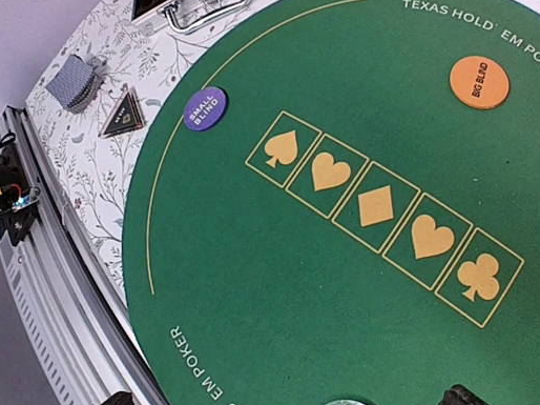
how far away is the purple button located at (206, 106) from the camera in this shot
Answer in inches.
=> About 12.5 in from the camera.
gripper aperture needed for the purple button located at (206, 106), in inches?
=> Around 1.8 in across.
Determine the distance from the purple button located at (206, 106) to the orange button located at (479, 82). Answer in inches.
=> 9.5 in
